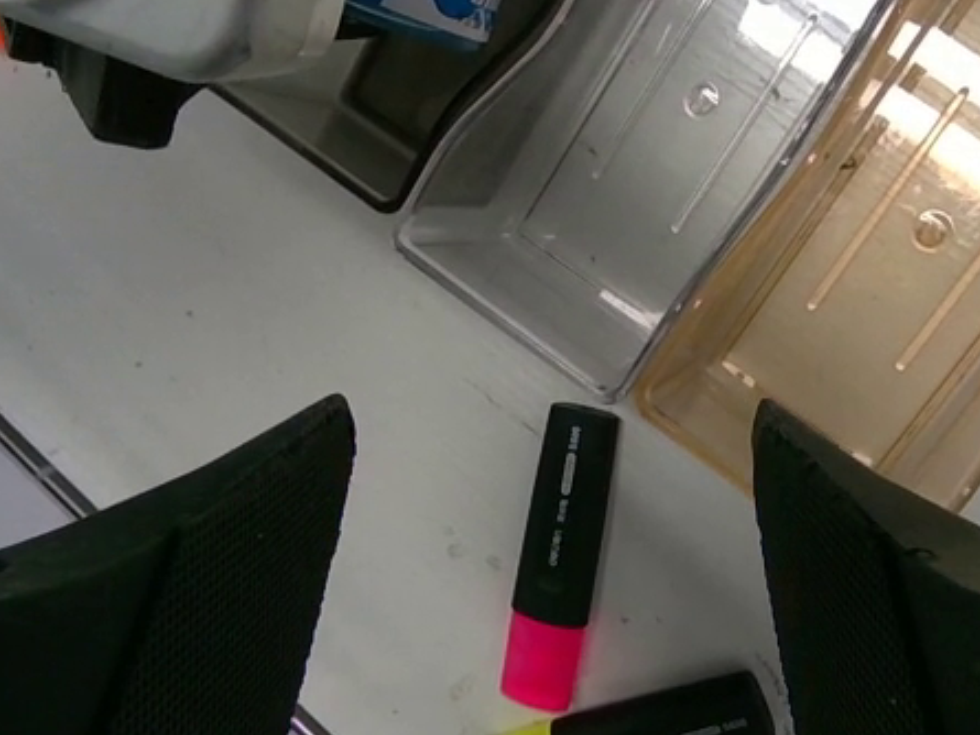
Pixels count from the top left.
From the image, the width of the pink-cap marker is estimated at 2.5 centimeters.
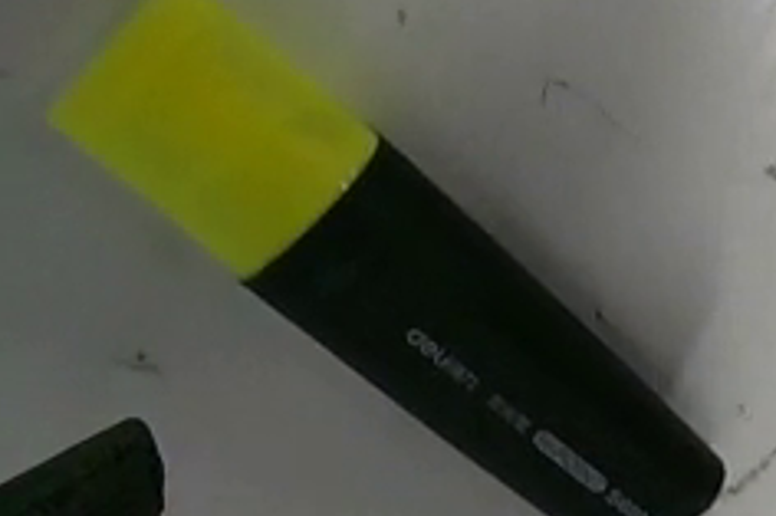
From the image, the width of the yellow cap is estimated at 3.2 centimeters.
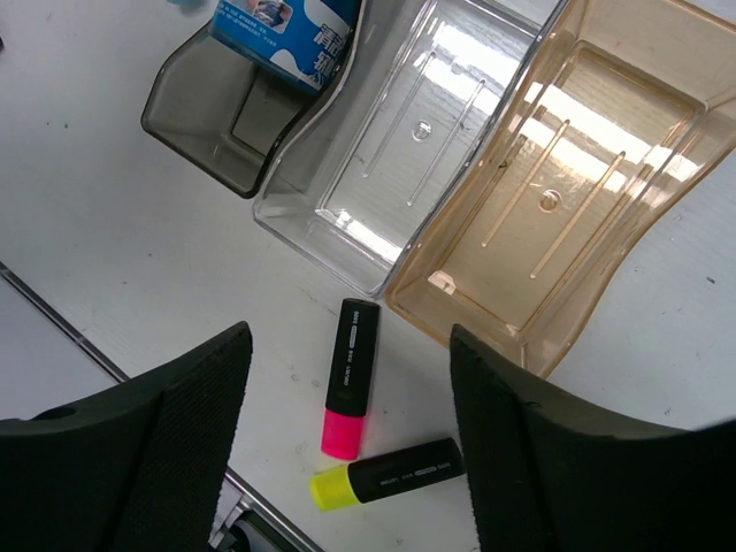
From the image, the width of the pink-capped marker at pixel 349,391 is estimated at 2.6 centimeters.
